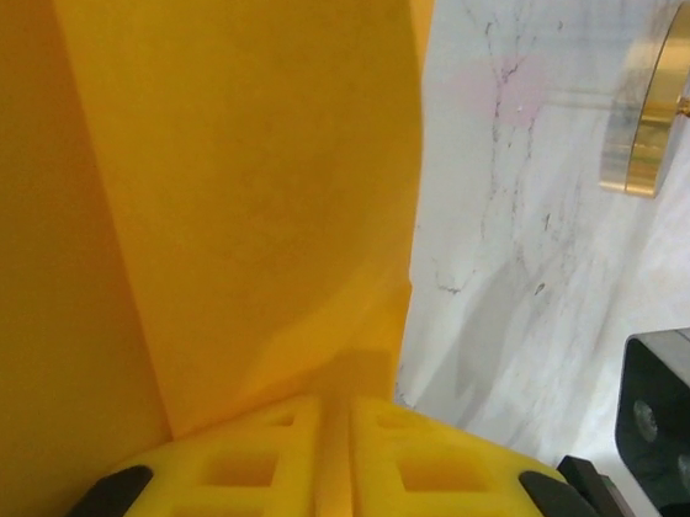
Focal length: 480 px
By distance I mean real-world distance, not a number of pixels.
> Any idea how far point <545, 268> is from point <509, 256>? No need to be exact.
7 centimetres or so.
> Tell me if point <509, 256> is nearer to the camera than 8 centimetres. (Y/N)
N.
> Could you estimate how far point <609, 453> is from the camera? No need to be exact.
The depth is 62 centimetres.
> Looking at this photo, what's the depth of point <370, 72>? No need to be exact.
The depth is 8 centimetres.
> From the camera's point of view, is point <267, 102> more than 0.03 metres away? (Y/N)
Y.
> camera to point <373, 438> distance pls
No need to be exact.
7 centimetres from the camera.
